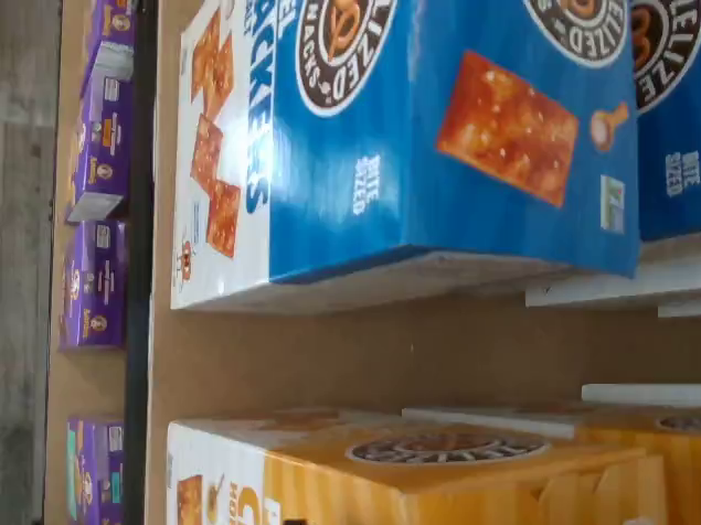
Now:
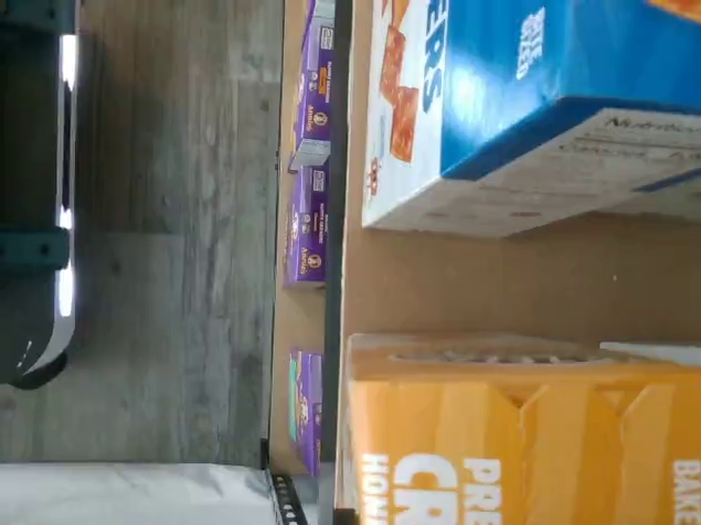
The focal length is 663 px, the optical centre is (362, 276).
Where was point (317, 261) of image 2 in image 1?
[102, 324]
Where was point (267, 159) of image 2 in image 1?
[39, 209]
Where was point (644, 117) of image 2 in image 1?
[465, 256]
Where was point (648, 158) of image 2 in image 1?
[460, 276]
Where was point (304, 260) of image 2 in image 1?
[86, 323]
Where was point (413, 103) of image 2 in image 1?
[234, 200]
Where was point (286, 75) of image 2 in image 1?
[62, 120]
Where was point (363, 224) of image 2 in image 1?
[173, 307]
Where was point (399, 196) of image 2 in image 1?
[219, 289]
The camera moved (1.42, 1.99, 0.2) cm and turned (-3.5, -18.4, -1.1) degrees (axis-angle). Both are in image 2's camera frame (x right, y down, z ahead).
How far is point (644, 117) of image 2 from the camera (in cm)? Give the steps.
In image 1: (465, 256)
Lens distortion: small
Corrected for the turn = (465, 256) rotated by (3.5, 18.4, 1.1) degrees = (705, 215)
Shift in y = 215 - 117 = 98 px
Pixels from centre = 215 - 276 = -61 px
Depth = (focal length * move down - pixels from centre * move ahead) / shift = (663 * 1.99 - (-61) * 0.2) / 98 = (1319.37 - (-12.2)) / 98 = 1331.57 / 98 = 13.6 cm
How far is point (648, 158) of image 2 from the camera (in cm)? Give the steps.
In image 1: (460, 276)
Lens distortion: small
Corrected for the turn = (460, 276) rotated by (3.5, 18.4, 1.1) degrees = (698, 237)
Shift in y = 237 - 158 = 79 px
Pixels from centre = 237 - 276 = -39 px
Depth = (focal length * move down - pixels from centre * move ahead) / shift = (663 * 1.99 - (-39) * 0.2) / 79 = (1319.37 - (-7.8)) / 79 = 1327.17 / 79 = 16.8 cm
